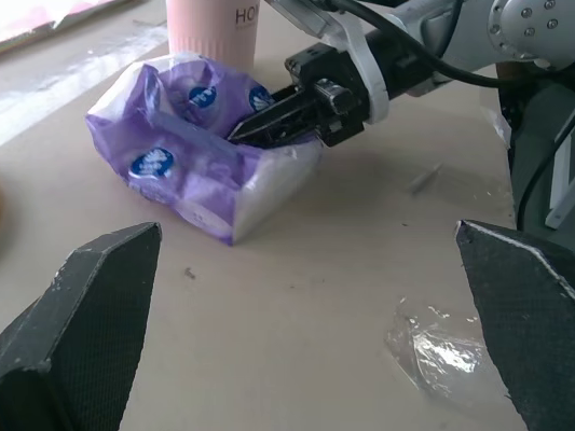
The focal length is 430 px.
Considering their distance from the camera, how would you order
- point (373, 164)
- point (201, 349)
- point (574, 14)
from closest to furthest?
point (201, 349)
point (574, 14)
point (373, 164)

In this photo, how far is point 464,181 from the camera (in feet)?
1.06

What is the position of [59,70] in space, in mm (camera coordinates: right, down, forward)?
(-209, -134, 381)

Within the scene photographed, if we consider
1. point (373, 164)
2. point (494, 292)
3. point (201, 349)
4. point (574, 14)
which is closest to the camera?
point (494, 292)

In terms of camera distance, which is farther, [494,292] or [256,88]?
[256,88]

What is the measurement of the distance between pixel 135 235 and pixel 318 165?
0.795ft

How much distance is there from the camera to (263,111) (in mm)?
271

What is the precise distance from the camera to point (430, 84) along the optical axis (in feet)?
0.92

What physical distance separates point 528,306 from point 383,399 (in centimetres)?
13.2

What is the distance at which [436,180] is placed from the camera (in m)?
0.32

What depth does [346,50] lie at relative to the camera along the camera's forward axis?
0.25 metres

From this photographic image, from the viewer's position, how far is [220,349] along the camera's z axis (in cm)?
20.0

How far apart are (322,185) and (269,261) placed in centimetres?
8.1

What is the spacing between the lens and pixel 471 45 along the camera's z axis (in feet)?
0.87

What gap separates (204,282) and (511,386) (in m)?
0.17

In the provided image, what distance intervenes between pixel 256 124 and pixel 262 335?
0.13 m

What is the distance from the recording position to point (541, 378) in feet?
0.25

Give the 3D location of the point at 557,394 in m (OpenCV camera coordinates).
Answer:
(0.044, 0.029, 0.071)

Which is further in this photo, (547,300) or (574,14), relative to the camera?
(574,14)

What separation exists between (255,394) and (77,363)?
0.14 metres

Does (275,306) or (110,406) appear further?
(275,306)

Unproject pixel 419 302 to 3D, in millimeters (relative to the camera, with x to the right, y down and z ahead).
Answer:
(72, 47, 235)

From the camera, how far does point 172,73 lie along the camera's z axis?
0.898 feet
